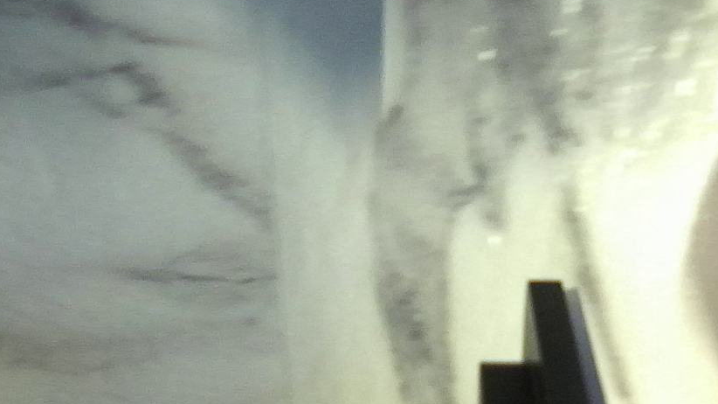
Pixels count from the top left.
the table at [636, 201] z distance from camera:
0.19 metres.
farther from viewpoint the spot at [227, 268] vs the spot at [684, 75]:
The spot at [227, 268].
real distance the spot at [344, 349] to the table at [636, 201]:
0.08 metres.
